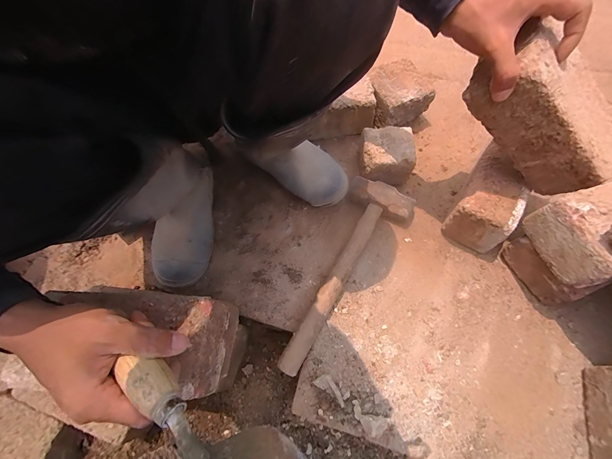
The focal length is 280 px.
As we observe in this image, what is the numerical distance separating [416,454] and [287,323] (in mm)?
242

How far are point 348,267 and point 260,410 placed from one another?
0.283m

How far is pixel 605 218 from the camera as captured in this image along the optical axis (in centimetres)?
32.1

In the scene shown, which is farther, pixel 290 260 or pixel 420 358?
pixel 290 260

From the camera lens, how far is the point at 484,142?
0.571 m

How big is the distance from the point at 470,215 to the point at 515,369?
0.772ft

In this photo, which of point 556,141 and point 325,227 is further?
point 325,227

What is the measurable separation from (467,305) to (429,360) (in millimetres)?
110

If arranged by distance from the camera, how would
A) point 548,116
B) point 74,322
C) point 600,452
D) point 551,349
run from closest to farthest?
point 74,322
point 548,116
point 600,452
point 551,349

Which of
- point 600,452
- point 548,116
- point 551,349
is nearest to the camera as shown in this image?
point 548,116

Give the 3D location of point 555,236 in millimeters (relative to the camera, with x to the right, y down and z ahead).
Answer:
(320, 8, 355)

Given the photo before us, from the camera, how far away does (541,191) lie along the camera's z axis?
394 mm

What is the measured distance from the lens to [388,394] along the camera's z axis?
39.7 centimetres

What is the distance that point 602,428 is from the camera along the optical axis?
13.60 inches

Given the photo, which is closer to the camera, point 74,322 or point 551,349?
point 74,322

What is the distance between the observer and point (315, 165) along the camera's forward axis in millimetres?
505

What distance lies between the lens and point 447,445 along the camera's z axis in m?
0.368

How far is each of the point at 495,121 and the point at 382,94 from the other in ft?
0.851

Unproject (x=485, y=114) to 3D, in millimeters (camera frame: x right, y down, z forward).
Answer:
(218, -140, 336)

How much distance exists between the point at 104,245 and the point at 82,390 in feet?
1.348

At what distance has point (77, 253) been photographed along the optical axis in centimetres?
52.4

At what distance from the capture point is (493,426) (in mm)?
375

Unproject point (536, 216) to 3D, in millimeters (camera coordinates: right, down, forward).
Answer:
(312, -17, 376)
